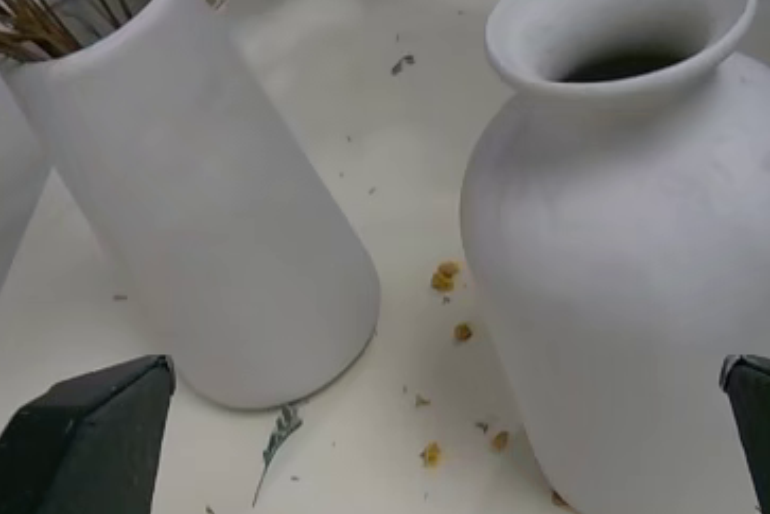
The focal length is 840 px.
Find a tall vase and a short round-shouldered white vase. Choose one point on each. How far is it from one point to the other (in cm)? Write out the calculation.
Tall vase: pixel (179, 160), depth ≈ 22.2 cm
Short round-shouldered white vase: pixel (650, 202), depth ≈ 14.5 cm
Difference in the image plane ≈ 10.2 cm
Depth difference = 22.2 - 14.5 = 7.7 cm
Straight-line distance = sqrt(difference in the image plane^2 + depth difference^2) = sqrt(10.2^2 + 7.7^2) = 12.8 cm
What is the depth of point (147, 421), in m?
0.094
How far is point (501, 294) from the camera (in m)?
0.171
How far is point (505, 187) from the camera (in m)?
0.165
